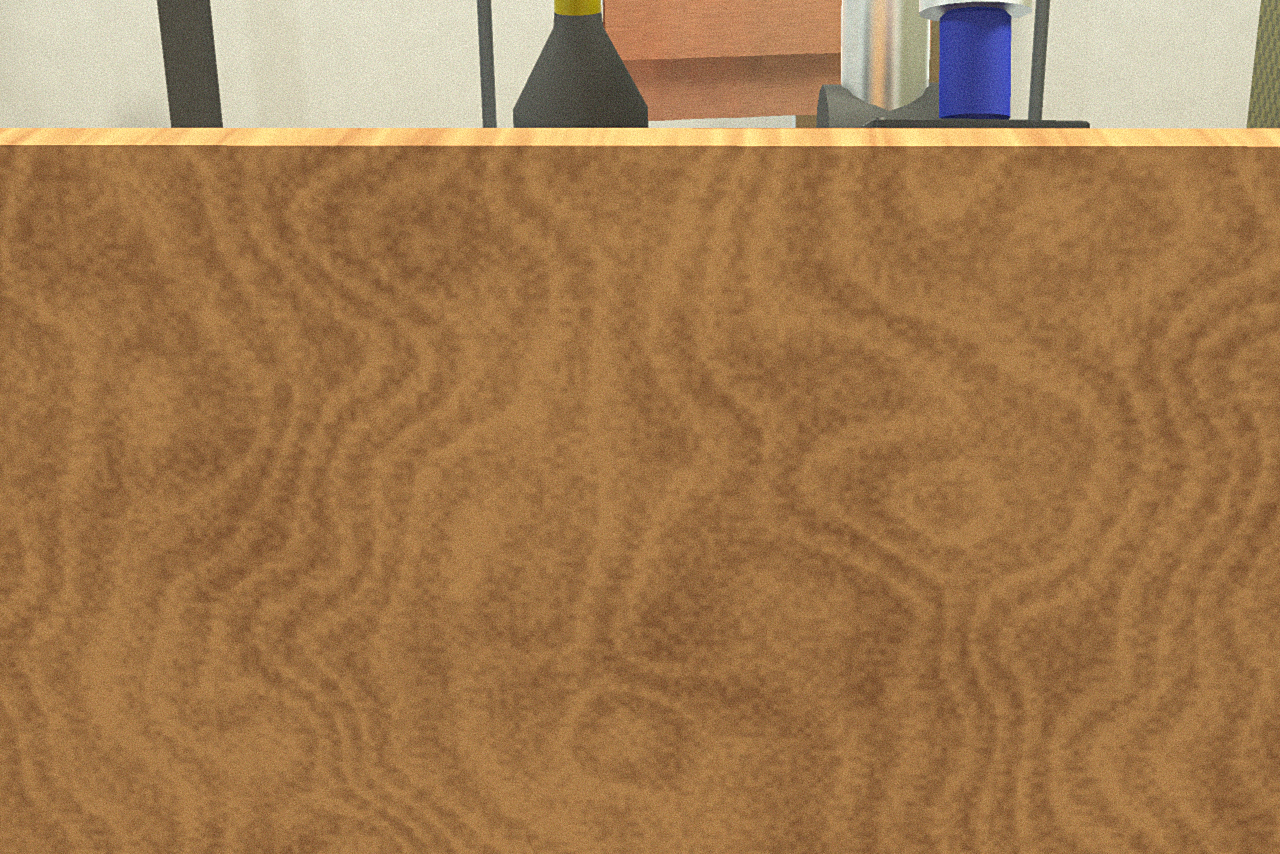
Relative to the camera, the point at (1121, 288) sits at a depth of 0.50 m.
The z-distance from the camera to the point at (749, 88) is 1.64 m.
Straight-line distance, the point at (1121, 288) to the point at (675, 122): 3.77 m.
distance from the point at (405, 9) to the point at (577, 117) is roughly 3.05 m
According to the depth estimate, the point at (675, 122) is 4.21 m from the camera.
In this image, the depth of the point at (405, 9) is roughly 4.08 m.
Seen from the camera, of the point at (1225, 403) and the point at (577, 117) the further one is the point at (577, 117).
